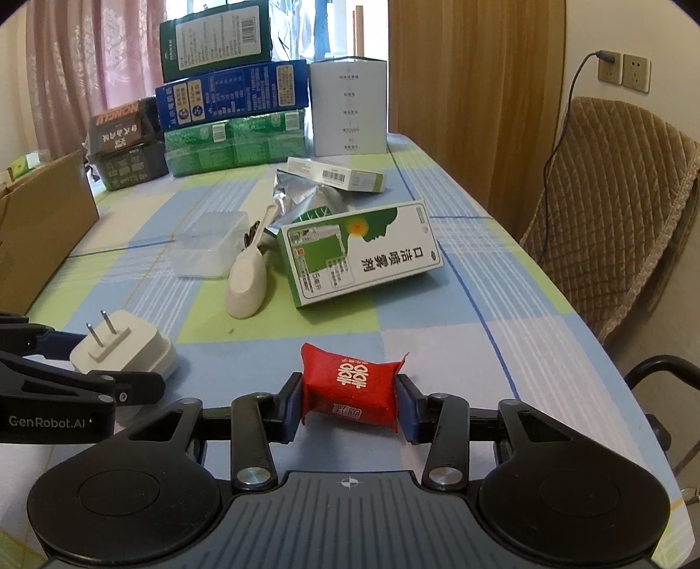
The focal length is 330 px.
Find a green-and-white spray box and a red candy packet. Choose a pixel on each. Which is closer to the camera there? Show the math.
Green-and-white spray box: at (358, 252), depth: about 22.5 cm
Red candy packet: at (350, 390), depth: about 12.7 cm
Comparison: 12.7 < 22.5
Closer to the camera: red candy packet
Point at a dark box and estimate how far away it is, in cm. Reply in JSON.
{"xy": [122, 145], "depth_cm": 45.5}
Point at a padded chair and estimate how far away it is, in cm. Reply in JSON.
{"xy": [621, 210], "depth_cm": 47.0}
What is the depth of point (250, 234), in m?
0.297
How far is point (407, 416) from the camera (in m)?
0.102
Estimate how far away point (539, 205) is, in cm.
74.1
